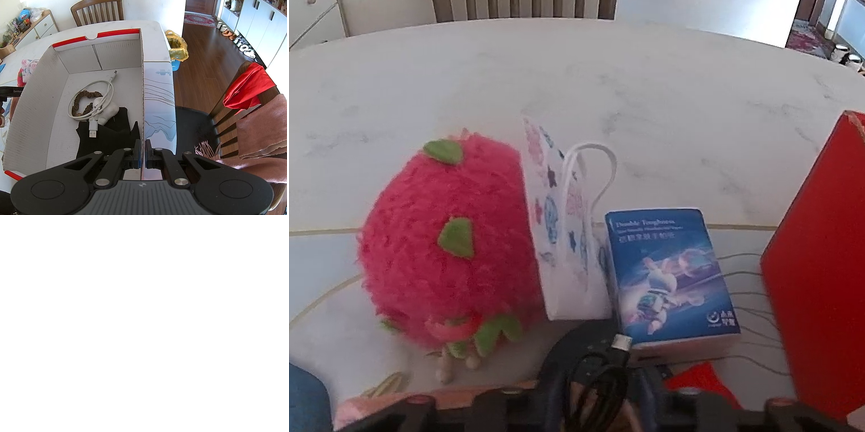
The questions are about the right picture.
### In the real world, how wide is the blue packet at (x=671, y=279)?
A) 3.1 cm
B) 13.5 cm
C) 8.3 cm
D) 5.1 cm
D

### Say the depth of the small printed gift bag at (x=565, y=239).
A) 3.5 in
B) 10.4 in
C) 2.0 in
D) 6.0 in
D

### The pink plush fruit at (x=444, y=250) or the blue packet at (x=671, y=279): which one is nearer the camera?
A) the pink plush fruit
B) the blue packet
A

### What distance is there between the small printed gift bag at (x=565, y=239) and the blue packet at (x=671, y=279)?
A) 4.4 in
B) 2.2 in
B

